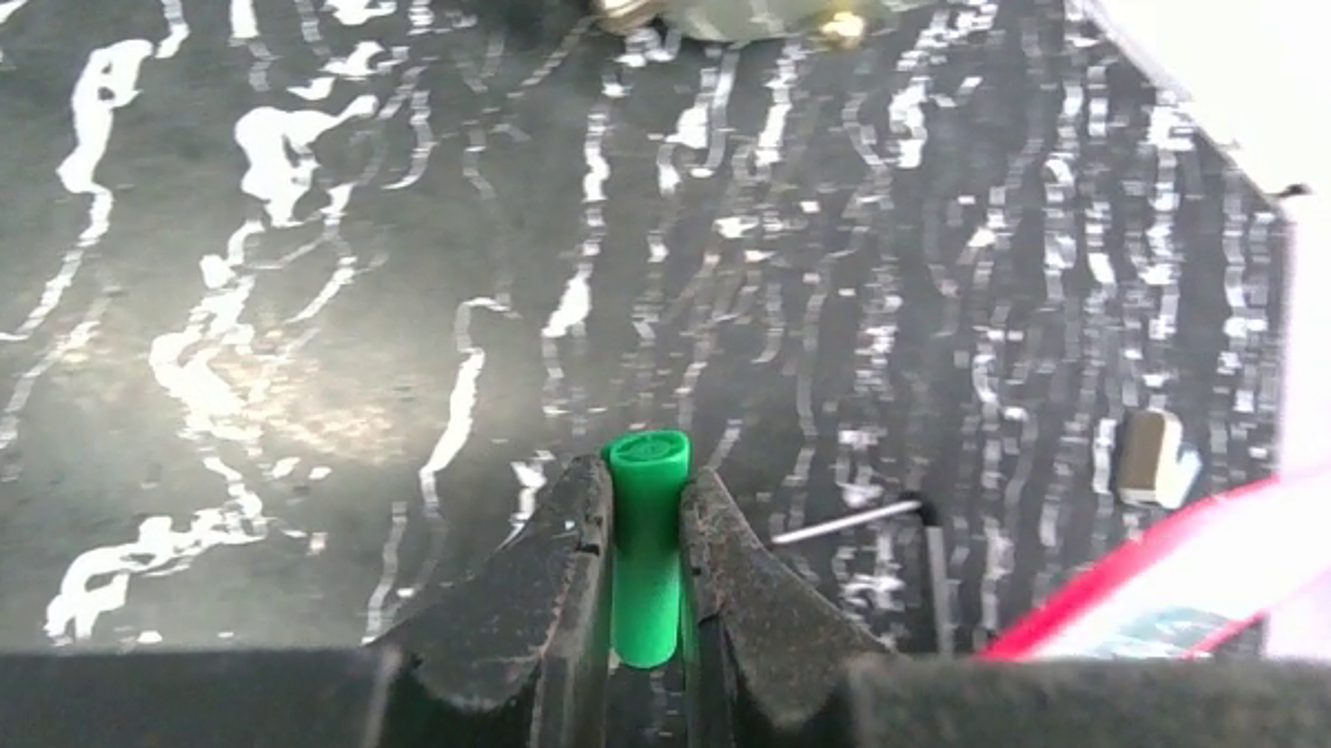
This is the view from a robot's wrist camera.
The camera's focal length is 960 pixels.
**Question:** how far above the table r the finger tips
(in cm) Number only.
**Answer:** 20.8

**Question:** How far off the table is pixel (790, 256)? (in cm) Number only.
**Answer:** 0.0

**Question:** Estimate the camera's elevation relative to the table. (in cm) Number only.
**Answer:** 32.9

